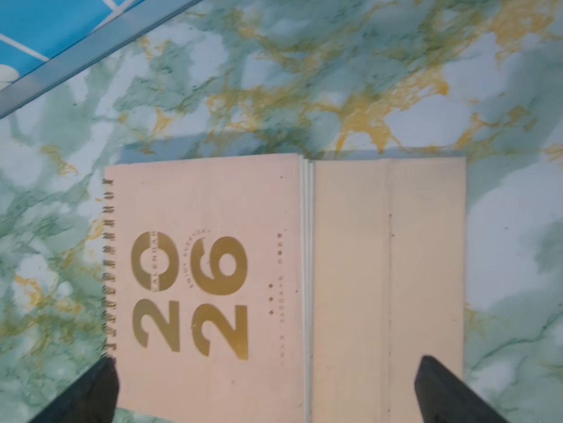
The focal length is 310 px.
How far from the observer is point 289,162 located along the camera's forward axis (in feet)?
0.549

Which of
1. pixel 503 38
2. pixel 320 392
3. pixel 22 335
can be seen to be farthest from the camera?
pixel 22 335

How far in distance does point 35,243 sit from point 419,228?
270mm

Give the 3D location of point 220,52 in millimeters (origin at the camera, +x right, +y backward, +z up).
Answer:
(-39, -187, 93)

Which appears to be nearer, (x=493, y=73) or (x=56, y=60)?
(x=493, y=73)

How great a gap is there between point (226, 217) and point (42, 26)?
20.8 cm

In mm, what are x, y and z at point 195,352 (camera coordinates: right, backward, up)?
(-53, -187, -80)

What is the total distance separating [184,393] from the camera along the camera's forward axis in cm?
18.9

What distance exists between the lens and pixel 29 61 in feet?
0.786

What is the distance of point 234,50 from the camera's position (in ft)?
0.606

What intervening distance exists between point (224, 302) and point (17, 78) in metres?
0.268

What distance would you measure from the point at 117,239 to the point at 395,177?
17.6cm

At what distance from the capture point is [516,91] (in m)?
0.154

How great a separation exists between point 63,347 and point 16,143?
154 mm

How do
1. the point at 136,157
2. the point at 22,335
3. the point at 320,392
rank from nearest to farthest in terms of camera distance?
the point at 320,392 → the point at 136,157 → the point at 22,335

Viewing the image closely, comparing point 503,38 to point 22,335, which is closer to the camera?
point 503,38

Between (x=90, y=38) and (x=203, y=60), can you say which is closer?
(x=203, y=60)

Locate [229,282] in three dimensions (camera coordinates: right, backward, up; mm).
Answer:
(-31, -180, -39)

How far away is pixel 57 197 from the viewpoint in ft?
0.721

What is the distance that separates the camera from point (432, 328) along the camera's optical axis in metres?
0.165

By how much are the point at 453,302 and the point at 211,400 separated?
145 millimetres

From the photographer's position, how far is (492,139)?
0.157 meters

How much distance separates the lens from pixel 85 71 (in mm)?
211
